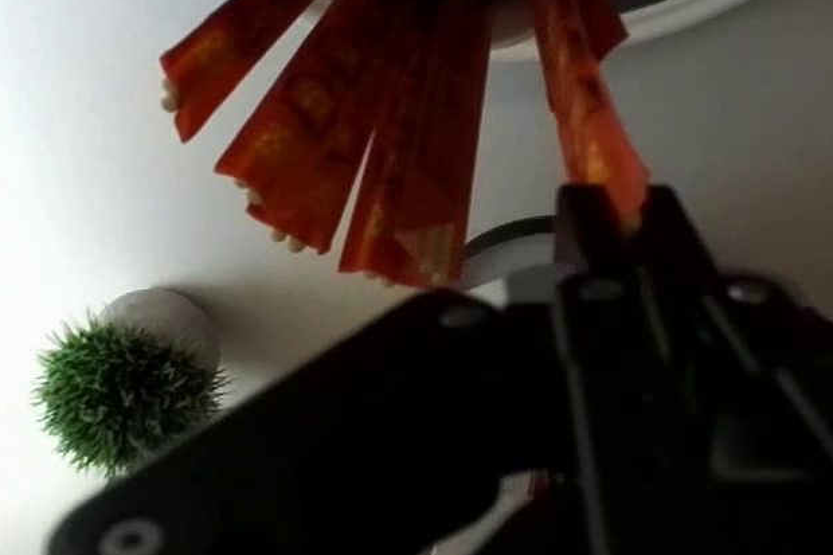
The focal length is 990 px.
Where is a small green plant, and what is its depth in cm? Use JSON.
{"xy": [125, 389], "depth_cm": 60.8}
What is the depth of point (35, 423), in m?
0.788
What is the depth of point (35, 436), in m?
0.796
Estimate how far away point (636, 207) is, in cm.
16.1
